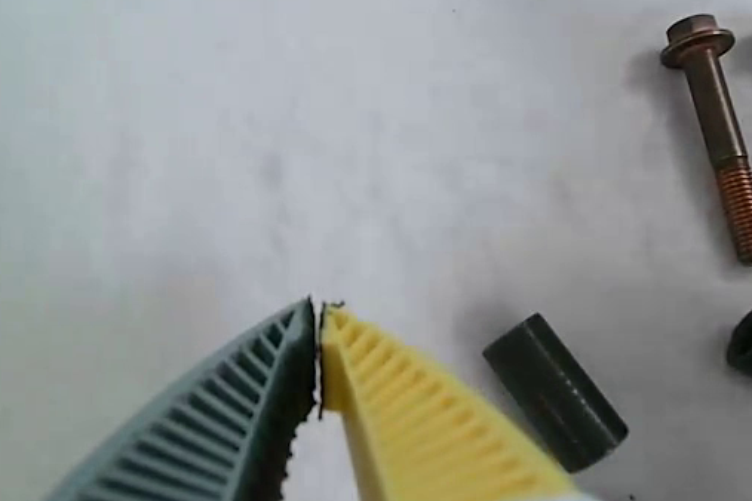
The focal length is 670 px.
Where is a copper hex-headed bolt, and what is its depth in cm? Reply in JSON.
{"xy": [699, 42], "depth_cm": 18.6}
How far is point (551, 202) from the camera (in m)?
0.178
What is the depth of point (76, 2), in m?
0.201
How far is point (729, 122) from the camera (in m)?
0.179
